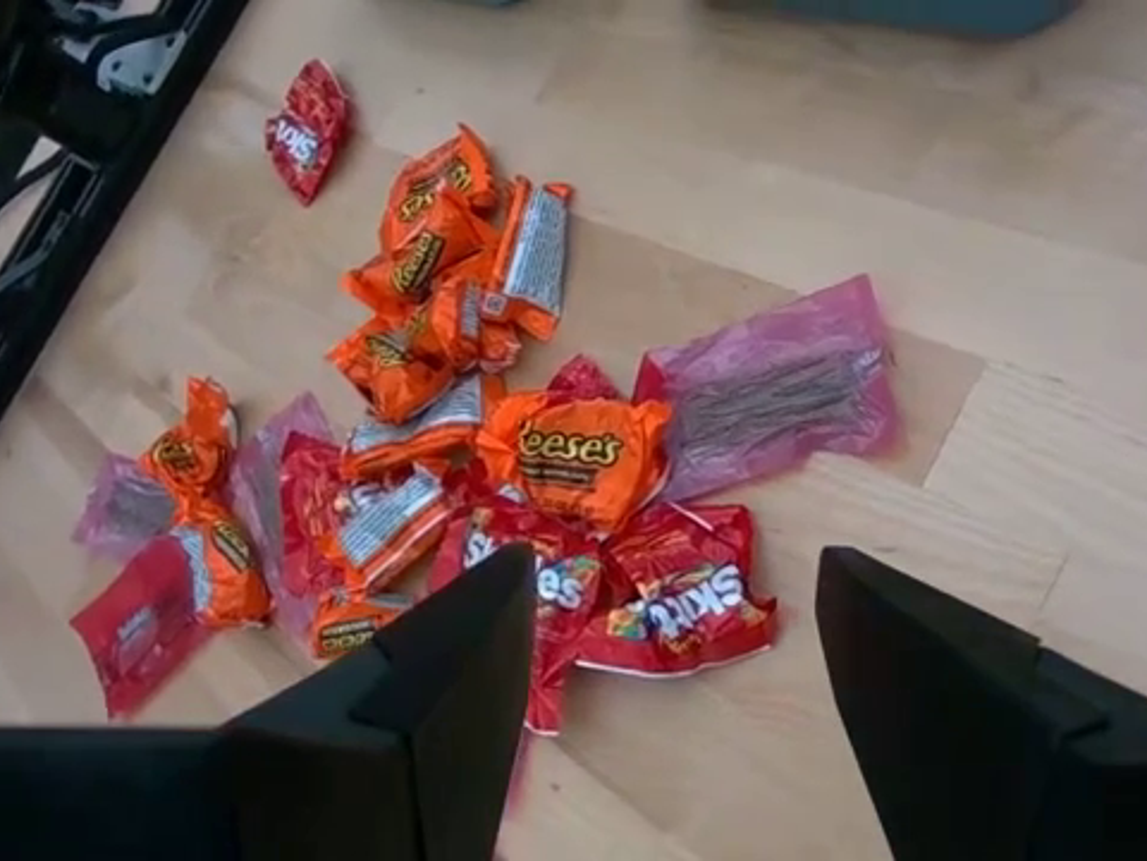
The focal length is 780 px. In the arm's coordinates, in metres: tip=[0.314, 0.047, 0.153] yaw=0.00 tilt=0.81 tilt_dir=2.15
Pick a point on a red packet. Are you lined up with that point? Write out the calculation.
Red packet: at (309, 127)
Spot straight below the gripper: (898, 623)
Offset right in the picture ≈ -0.293 m
Offset up in the picture ≈ 0.283 m
Picture right, in the arm's axes = (cos(yaw), sin(yaw)) = (cos(0.00), sin(0.00)) = (1.000, 0.000)
Picture up, in the arm's axes = (-sin(yaw), cos(yaw)) = (0.000, 1.000)
Move = offset right × picture right + offset up × picture up = -0.293 × (1.000, 0.000) + 0.283 × (0.000, 1.000) = (-0.293, 0.283) m
Target = tip + move = (0.314, 0.047) + (-0.293, 0.283) = (0.021, 0.330) m
Distance to move = √((-0.293)² + 0.283²) = 0.407 m
Lined up (within 0.02 m)? 0.407 ≥ 0.02, so no
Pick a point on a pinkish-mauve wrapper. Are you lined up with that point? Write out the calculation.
Pinkish-mauve wrapper: at (820, 326)
Spot straight below the gripper: (898, 623)
Offset right in the picture ≈ -0.016 m
Offset up in the picture ≈ 0.104 m
Picture right, in the arm's axes = (cos(yaw), sin(yaw)) = (cos(0.00), sin(0.00)) = (1.000, 0.000)
Picture up, in the arm's axes = (-sin(yaw), cos(yaw)) = (0.000, 1.000)
Move = offset right × picture right + offset up × picture up = -0.016 × (1.000, 0.000) + 0.104 × (0.000, 1.000) = (-0.016, 0.104) m
Target = tip + move = (0.314, 0.047) + (-0.016, 0.104) = (0.298, 0.151) m
Distance to move = √((-0.016)² + 0.104²) = 0.105 m
Lined up (within 0.02 m)? 0.105 ≥ 0.02, so no
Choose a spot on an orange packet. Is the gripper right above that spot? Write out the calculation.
Orange packet: at (383, 446)
Spot straight below the gripper: (898, 623)
Offset right in the picture ≈ -0.199 m
Offset up in the picture ≈ 0.077 m
Picture right, in the arm's axes = (cos(yaw), sin(yaw)) = (cos(0.00), sin(0.00)) = (1.000, 0.000)
Picture up, in the arm's axes = (-sin(yaw), cos(yaw)) = (0.000, 1.000)
Move = offset right × picture right + offset up × picture up = -0.199 × (1.000, 0.000) + 0.077 × (0.000, 1.000) = (-0.199, 0.077) m
Target = tip + move = (0.314, 0.047) + (-0.199, 0.077) = (0.115, 0.124) m
Distance to move = √((-0.199)² + 0.077²) = 0.213 m
Lined up (within 0.02 m)? 0.213 ≥ 0.02, so no
